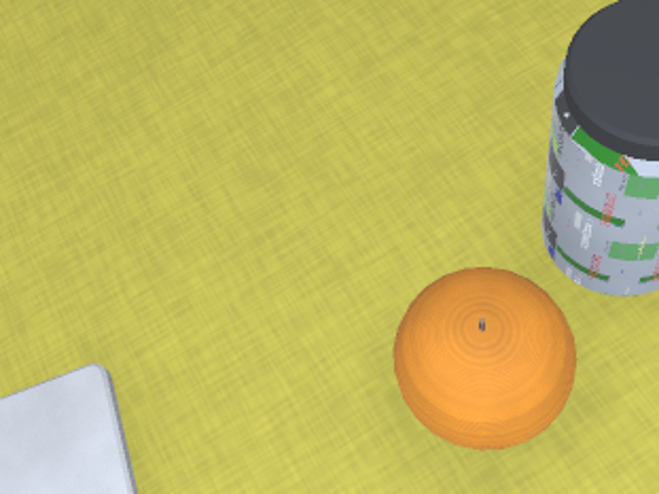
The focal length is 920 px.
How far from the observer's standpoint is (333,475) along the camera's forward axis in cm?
45.6

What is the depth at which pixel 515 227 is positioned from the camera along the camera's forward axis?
49.6 cm

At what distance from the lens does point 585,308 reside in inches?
18.53

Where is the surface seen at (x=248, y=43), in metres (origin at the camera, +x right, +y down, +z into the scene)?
(-0.051, -0.129, 0.579)

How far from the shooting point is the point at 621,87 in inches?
13.78

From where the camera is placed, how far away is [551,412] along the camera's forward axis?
40.4cm

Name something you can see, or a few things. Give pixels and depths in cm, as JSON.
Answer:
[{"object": "jar", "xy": [643, 138], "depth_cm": 34.0}]

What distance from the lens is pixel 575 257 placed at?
448 mm

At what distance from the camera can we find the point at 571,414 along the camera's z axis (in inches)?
17.70

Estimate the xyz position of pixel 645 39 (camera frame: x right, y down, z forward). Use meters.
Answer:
(0.125, -0.082, 0.358)

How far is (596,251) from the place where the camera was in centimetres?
42.7
